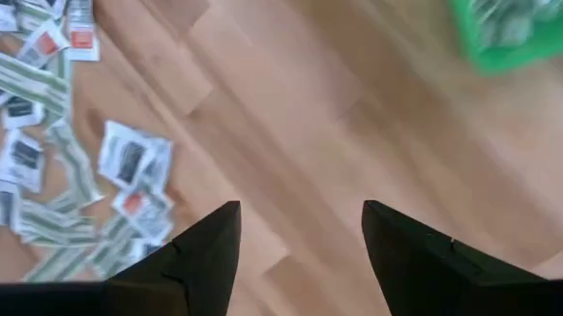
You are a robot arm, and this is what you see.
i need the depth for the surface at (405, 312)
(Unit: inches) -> 3.1 inches
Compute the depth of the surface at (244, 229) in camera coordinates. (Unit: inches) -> 10.5 inches
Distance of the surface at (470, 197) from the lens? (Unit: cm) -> 22.7 centimeters
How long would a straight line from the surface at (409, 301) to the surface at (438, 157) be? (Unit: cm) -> 17.6 centimeters
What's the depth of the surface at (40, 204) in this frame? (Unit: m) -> 0.309 meters
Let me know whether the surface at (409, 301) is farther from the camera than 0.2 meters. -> Nope
